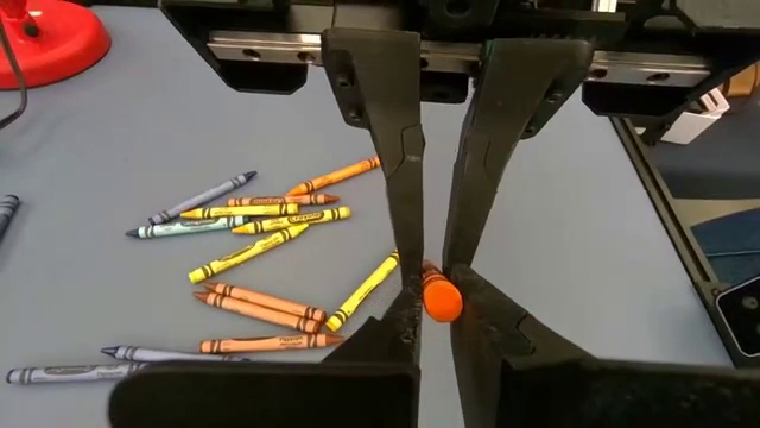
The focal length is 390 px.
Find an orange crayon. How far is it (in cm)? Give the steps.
Location: (233, 304)
Opposite edges: (193, 294), (318, 329)
Size in the image = √((318 − 193)² + (329 − 294)²) = 130 px
Physical size ≈ 9.1 cm
Depth = focal length × physical size / size in the image = 390 × 9.1 / 130 = 27.3 cm
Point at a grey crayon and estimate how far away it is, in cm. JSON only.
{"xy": [233, 183], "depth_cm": 32.4}
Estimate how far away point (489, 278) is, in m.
0.286
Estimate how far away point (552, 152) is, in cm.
37.2
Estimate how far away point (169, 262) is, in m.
0.282
